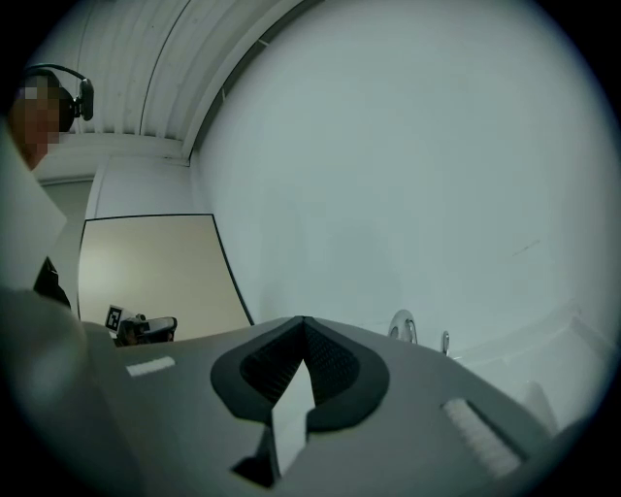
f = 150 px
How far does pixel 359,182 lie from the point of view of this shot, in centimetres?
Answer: 37 cm
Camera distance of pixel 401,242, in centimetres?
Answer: 33 cm
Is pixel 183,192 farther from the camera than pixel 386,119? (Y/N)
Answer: Y
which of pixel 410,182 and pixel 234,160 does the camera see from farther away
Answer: pixel 234,160
